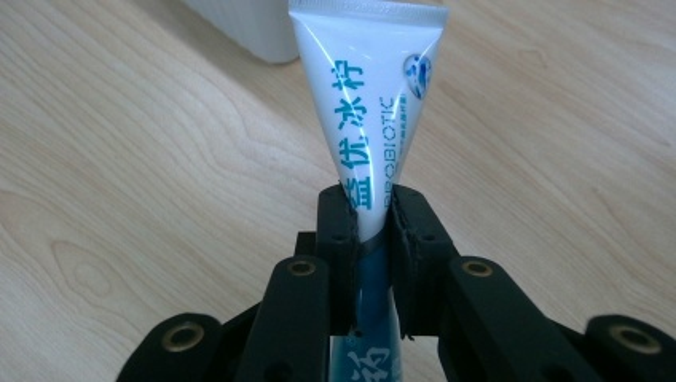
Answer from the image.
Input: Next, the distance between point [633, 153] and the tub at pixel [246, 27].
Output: I'd say 25.1 cm.
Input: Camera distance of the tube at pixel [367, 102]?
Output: About 8.3 cm.
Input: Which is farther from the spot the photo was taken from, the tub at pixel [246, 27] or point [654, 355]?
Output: The tub at pixel [246, 27].
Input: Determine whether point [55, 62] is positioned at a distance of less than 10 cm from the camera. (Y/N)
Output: N.
